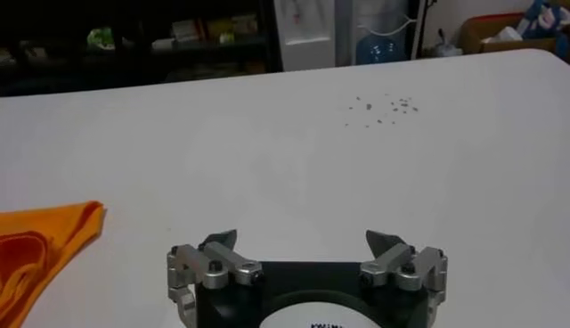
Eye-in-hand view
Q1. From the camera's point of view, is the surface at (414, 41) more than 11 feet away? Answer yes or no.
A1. no

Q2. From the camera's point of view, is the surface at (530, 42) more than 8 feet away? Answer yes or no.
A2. no

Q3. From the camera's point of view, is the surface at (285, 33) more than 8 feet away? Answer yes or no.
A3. no

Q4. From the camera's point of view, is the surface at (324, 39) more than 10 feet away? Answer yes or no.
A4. no

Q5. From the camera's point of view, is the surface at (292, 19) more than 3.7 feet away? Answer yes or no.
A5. yes

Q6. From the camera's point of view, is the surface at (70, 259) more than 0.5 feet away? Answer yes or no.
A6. yes

